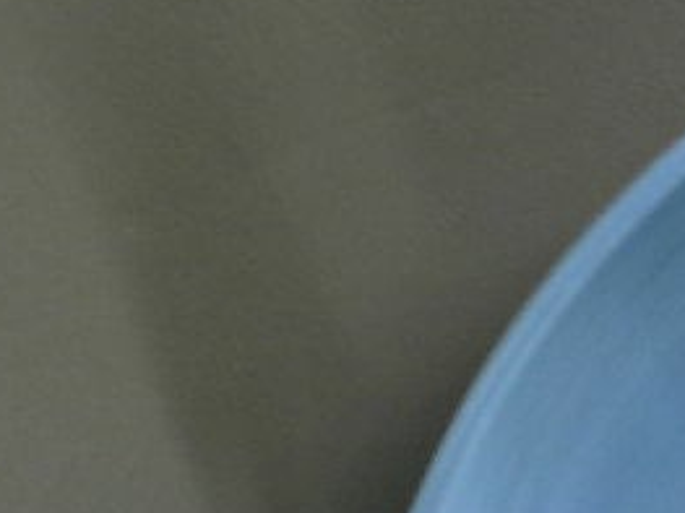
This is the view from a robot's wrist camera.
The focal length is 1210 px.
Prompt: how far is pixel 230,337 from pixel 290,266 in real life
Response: 12mm

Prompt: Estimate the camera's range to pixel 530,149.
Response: 157mm

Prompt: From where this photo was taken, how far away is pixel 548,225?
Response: 159mm

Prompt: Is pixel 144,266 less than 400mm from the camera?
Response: yes

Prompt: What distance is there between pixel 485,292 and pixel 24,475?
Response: 64mm

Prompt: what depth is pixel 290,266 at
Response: 156mm

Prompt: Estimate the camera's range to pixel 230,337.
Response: 156mm

